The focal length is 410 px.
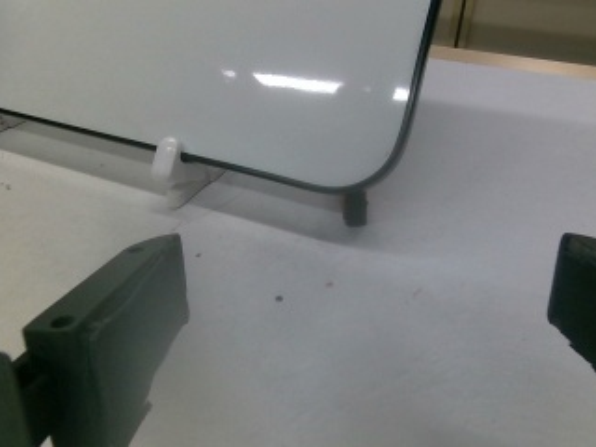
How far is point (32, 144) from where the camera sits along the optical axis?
0.274 metres

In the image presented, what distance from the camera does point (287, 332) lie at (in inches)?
6.16

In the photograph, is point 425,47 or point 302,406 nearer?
point 302,406

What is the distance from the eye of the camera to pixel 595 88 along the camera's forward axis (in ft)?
0.952

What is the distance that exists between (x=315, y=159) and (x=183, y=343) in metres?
0.093

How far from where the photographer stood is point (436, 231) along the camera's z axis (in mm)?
191

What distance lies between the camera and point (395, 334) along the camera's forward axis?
15.2cm

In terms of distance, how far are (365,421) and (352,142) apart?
0.109 meters

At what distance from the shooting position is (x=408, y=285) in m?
0.169

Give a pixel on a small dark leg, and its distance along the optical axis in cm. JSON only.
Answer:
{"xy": [354, 207], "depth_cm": 19.2}

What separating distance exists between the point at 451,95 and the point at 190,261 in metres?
0.223

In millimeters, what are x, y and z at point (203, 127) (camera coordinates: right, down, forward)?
(-45, -47, 201)

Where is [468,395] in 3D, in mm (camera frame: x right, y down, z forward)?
(58, 59, 133)

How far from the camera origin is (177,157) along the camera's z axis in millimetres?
201

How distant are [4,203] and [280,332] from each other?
0.565 ft

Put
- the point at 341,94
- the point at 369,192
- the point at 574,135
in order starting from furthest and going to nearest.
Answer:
the point at 574,135 → the point at 369,192 → the point at 341,94

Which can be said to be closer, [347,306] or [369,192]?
[347,306]

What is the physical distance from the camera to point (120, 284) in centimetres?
7.4
